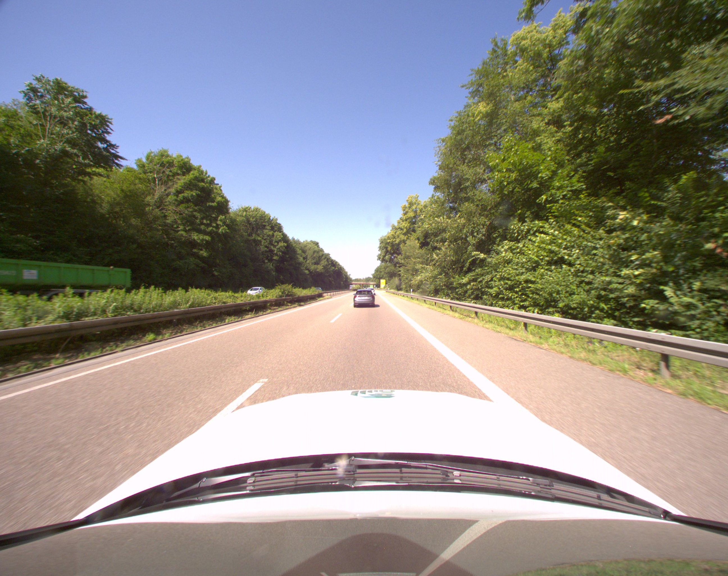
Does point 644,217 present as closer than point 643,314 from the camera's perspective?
No

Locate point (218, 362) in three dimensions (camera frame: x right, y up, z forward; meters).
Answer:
(-3.25, -1.62, 5.89)

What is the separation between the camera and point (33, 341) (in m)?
5.61

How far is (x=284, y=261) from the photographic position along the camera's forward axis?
70.7 metres

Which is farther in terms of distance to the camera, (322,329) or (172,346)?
(322,329)

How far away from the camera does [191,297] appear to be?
11251 mm

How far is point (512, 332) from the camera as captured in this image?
28.1 ft

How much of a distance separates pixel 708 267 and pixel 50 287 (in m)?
23.5

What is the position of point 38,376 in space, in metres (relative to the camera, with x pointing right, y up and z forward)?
(-6.17, -1.66, 5.09)

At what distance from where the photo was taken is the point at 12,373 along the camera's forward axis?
5.03 metres

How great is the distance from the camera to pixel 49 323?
20.7 feet

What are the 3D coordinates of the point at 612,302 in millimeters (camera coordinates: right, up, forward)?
(6641, -434, 7426)

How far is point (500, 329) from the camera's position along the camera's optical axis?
29.7 ft

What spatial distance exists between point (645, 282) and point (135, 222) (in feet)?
124

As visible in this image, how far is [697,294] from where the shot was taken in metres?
6.04

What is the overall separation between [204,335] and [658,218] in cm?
1400

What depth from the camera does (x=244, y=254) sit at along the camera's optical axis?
51.8 meters

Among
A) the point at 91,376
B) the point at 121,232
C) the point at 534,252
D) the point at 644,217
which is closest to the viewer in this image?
the point at 91,376

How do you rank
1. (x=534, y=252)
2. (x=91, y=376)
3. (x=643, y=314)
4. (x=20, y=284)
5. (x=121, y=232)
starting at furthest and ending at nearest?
(x=121, y=232) → (x=20, y=284) → (x=534, y=252) → (x=643, y=314) → (x=91, y=376)

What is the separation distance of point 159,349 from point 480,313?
502 inches

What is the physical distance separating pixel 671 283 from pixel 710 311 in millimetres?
768

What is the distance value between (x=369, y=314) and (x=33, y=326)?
12005 millimetres

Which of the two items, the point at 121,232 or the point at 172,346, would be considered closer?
the point at 172,346
